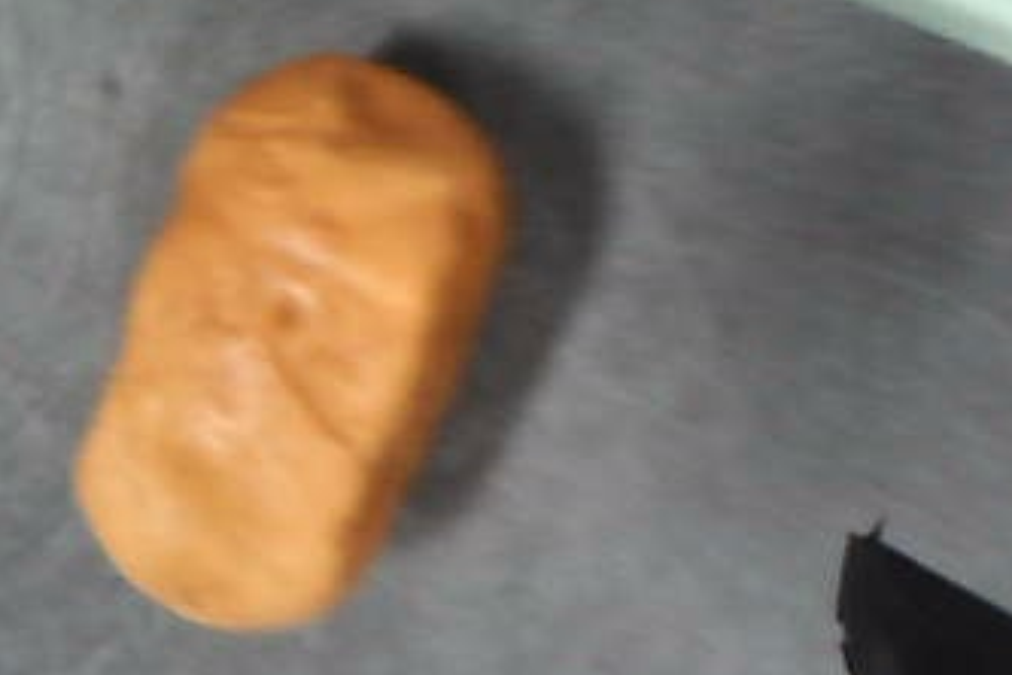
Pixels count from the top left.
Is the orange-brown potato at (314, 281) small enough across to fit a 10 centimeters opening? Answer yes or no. Yes.
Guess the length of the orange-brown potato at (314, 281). About 9.0 centimeters.
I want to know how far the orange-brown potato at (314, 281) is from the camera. About 19.8 centimeters.
